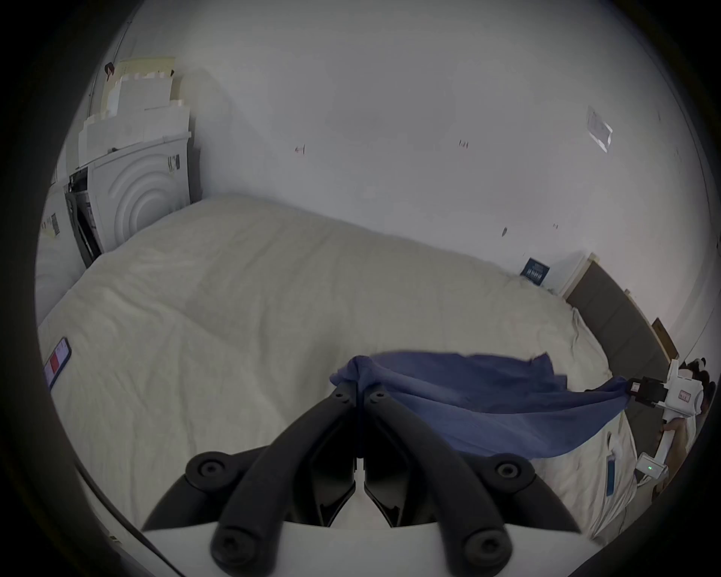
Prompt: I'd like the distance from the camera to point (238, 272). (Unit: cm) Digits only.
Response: 46.9

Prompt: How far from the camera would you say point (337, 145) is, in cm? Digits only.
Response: 74.5

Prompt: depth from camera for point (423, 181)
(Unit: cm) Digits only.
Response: 78.2

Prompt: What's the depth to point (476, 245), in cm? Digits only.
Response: 90.1

